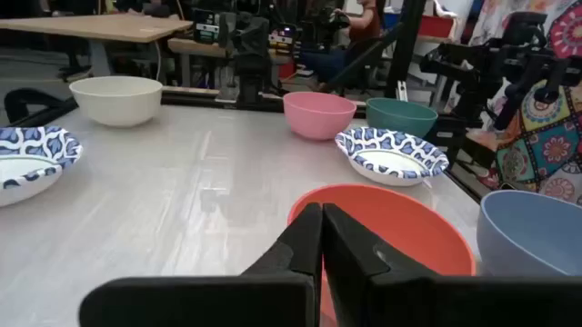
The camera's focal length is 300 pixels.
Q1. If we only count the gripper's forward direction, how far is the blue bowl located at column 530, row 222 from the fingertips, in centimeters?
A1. 19.5 cm.

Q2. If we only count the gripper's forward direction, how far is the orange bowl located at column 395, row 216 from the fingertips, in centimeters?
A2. 17.4 cm.

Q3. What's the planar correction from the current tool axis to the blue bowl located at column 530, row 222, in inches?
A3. Right by 10.2 in / down by 4.7 in.

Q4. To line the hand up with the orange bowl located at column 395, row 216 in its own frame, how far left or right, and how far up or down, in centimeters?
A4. Right by 9.5 cm / down by 9.9 cm.

